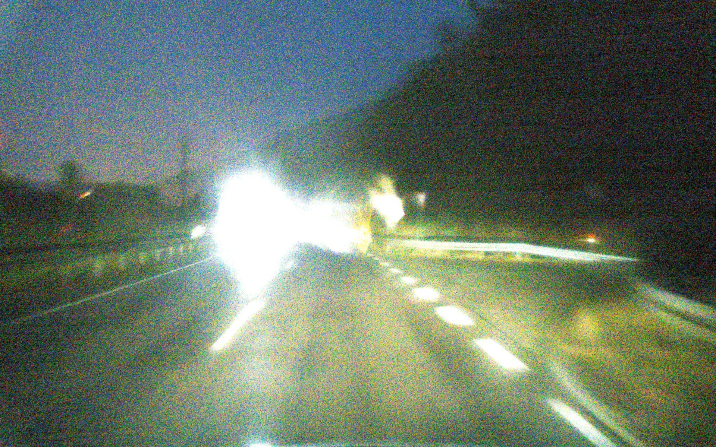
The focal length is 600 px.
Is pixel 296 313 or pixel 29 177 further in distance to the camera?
pixel 29 177

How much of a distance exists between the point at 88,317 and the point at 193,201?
23.4 meters

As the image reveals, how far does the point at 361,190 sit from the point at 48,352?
30.3 m

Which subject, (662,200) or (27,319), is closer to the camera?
(27,319)

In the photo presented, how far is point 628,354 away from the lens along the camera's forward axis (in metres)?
6.66

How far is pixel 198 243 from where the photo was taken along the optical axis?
2943 centimetres

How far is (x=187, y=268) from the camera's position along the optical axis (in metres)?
19.7

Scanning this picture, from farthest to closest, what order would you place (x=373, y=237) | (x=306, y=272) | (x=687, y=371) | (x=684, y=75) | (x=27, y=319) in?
(x=373, y=237)
(x=306, y=272)
(x=27, y=319)
(x=684, y=75)
(x=687, y=371)

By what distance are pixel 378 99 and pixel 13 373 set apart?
31402 millimetres

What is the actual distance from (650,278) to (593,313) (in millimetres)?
1067

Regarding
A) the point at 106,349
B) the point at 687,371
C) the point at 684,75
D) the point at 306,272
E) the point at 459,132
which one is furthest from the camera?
the point at 459,132

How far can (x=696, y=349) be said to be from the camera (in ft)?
21.7

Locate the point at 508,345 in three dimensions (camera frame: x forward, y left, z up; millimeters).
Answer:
(7382, -1777, -1469)

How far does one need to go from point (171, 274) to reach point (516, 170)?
61.8 feet

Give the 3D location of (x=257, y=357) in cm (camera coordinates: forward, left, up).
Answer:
(686, 122, -150)

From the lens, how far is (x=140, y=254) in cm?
2209

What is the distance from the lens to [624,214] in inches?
1000

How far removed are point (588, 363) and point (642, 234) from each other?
2158 cm

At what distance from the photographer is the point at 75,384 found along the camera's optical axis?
5.72 meters

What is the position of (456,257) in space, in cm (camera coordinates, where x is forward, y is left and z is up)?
(2526, -388, -151)

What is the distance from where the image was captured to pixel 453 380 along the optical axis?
6.01 meters

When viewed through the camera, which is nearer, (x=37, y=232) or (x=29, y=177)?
(x=29, y=177)

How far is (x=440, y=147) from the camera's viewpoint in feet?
117
